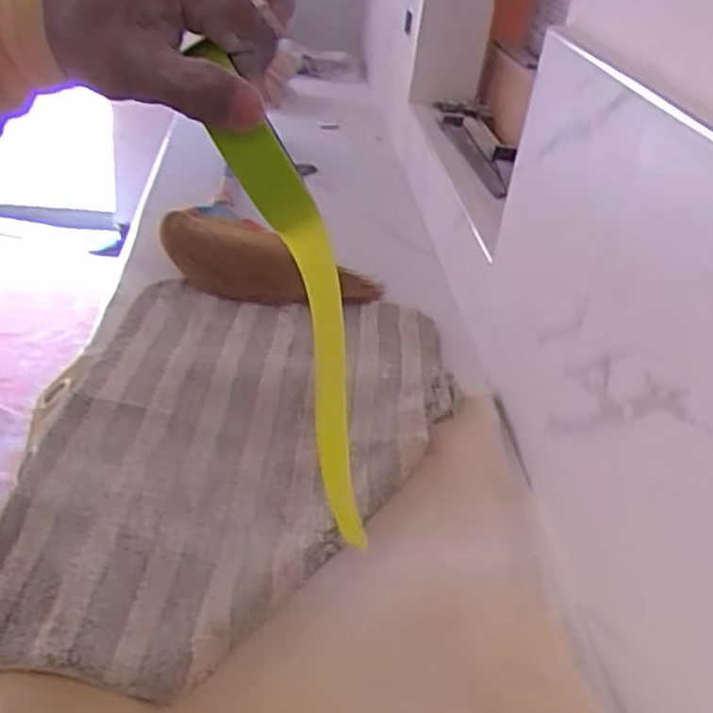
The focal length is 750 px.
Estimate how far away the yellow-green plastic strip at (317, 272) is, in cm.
42.6
